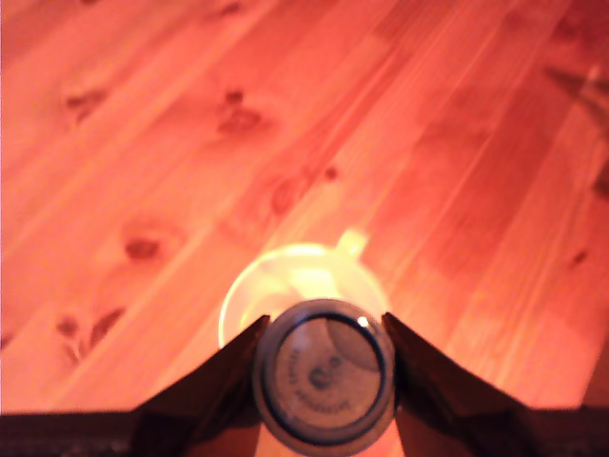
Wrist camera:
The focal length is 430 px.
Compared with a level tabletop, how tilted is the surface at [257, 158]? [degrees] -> 0
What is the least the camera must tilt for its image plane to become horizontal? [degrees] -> 24
